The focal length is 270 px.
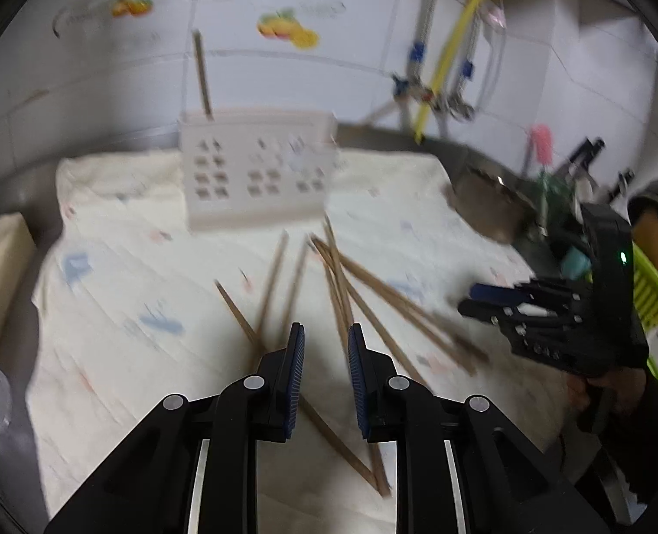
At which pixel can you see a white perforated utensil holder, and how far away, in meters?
(254, 175), 0.281 meters

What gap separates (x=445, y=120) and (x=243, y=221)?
520 millimetres

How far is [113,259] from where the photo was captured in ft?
0.77

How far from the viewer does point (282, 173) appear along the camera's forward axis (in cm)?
29.4

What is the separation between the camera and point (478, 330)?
25.9 cm

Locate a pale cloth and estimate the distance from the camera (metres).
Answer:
(128, 288), 0.216 metres

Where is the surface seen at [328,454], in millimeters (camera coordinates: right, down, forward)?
(0, 129, 150)

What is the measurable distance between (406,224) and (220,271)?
285 mm

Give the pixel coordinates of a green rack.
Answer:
(653, 296)

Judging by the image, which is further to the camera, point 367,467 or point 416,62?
point 416,62

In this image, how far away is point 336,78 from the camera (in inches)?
14.33

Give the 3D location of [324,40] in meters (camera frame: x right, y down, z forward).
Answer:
(-0.005, -0.356, 0.308)

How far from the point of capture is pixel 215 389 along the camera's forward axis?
0.17 metres

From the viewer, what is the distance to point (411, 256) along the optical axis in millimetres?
342

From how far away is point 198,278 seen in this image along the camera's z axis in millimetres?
249

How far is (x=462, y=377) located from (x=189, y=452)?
0.23 metres

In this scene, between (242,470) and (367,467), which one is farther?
(367,467)

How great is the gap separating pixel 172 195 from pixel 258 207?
14.0cm

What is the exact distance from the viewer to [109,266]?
0.23m
